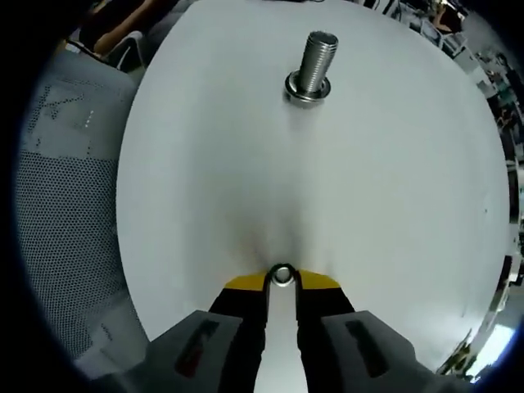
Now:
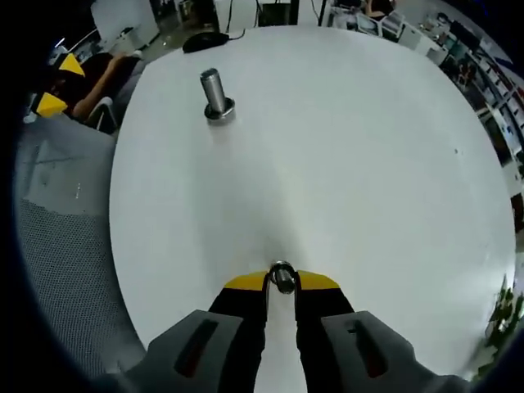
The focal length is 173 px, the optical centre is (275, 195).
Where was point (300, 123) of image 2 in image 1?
[389, 141]
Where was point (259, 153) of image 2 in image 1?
[346, 166]
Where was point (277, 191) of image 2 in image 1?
[354, 220]
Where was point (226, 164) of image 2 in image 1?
[303, 169]
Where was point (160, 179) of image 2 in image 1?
[199, 160]
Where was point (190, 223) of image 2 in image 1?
[241, 235]
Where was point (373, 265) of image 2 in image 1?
[399, 303]
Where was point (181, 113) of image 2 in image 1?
[241, 70]
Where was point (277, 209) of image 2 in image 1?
[350, 241]
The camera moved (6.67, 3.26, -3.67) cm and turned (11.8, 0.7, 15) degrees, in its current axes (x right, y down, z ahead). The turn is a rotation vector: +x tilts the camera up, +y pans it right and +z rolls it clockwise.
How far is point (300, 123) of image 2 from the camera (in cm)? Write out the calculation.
In image 1: (389, 141)
Lens distortion: too large to triangulate
Depth ~ 18.4 cm
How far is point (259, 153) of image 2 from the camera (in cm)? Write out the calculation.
In image 1: (346, 166)
Lens distortion: small
With the camera's turn undone = (346, 166) rotated by (-11.8, -0.7, -15) degrees = (337, 185)
Shift in x = 337 - 259 = 78 px
Pixels from centre = 337 - 275 = 62 px
Depth = (focal length * move right - pixels from centre * move ahead) / shift = (173 * 6.67 - 62 * (-3.67)) / 78 = (1153.91 - (-227.54)) / 78 = 1381.45 / 78 = 17.7 cm
